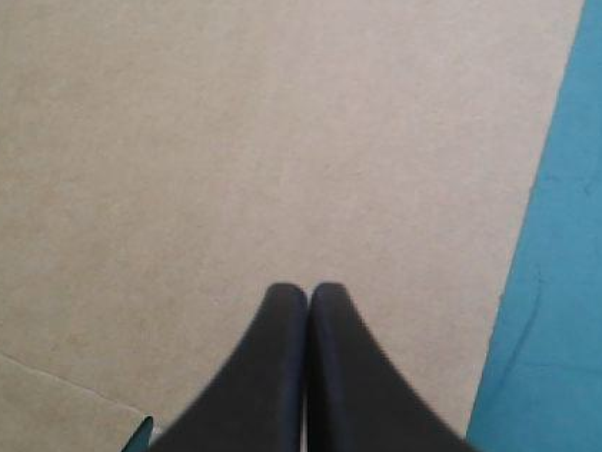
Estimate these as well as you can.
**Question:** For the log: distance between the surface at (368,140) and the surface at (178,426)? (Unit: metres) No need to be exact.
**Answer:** Somewhere around 0.18 metres.

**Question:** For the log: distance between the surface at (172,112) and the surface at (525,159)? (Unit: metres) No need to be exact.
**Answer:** Somewhere around 0.13 metres.

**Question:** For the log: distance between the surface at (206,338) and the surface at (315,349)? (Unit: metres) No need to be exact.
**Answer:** Somewhere around 0.16 metres.

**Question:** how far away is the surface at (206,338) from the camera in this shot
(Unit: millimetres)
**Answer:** I'd say 251 millimetres.

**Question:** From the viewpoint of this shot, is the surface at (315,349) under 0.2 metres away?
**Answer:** Yes.

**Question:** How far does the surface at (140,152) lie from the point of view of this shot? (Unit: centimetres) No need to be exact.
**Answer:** Approximately 26 centimetres.

